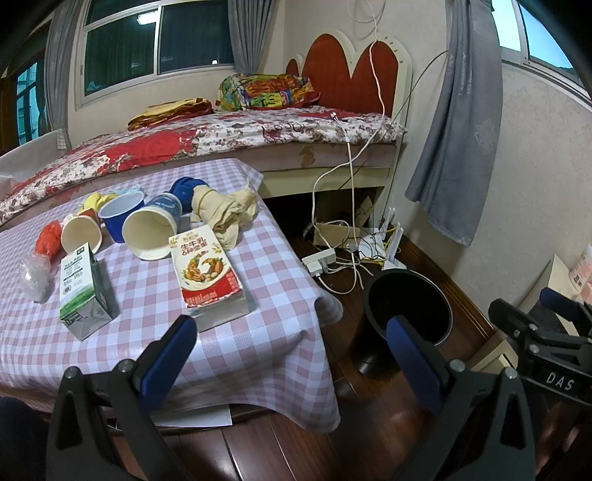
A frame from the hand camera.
the spot at (448, 310) observed depth (inches) ... 17.2
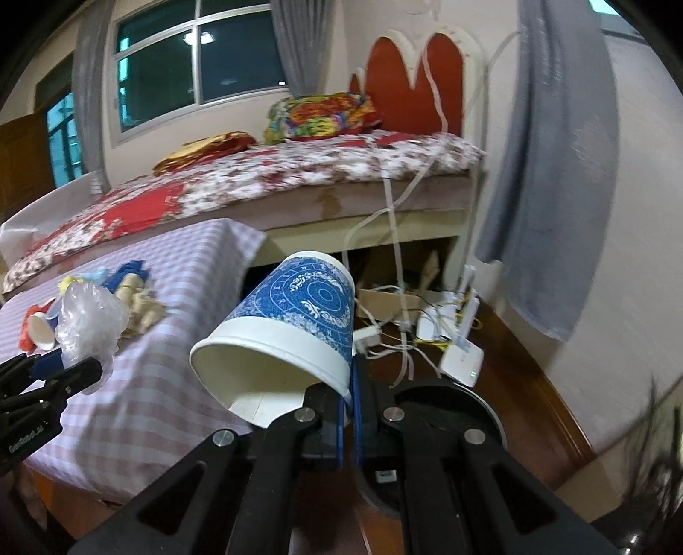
the spot at (444, 200) observed depth (inches) ... 26.7
